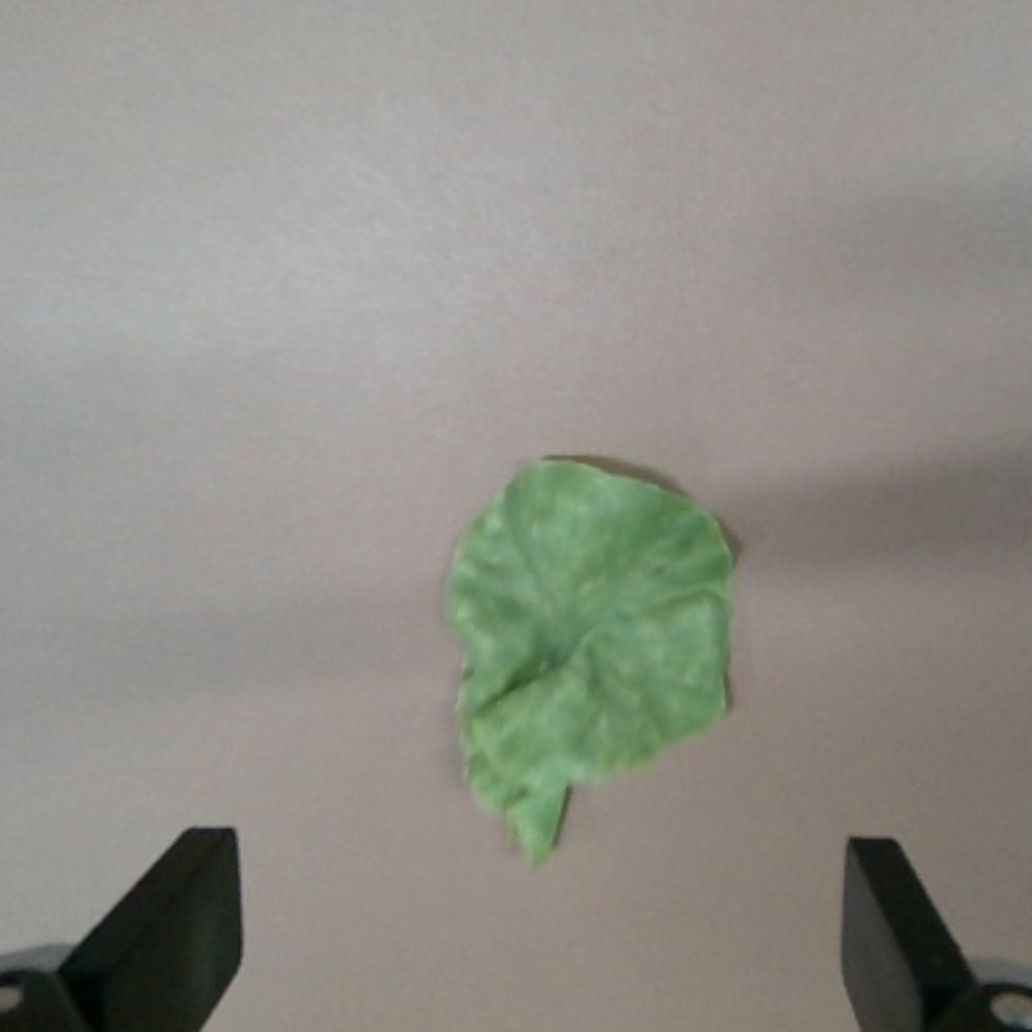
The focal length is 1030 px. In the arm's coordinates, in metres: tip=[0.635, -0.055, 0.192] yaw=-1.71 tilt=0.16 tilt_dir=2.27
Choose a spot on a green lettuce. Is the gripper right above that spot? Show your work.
Green lettuce: pixel (591, 575)
Going straight down, the gripper lands at: (639, 567)
Error right in the picture ≈ -0.017 m
Error up in the picture ≈ -0.003 m
Picture right, in the arm's axes = (cos(yaw), sin(yaw)) = (cos(-1.71), sin(-1.71)) = (-0.139, -0.990)
Picture up, in the arm's axes = (-sin(yaw), cos(yaw)) = (0.990, -0.139)
Move = error right × picture right + error up × picture up = -0.017 × (-0.139, -0.990) + (-0.003) × (0.990, -0.139) = (-0.001, 0.017) m
Target = tip + move = (0.635, -0.055) + (-0.001, 0.017) = (0.634, -0.038) m
Length of the move = √((-0.001)² + 0.017²) = 0.017 m
Lined up (within 0.02 m)? 0.017 < 0.02, so yes
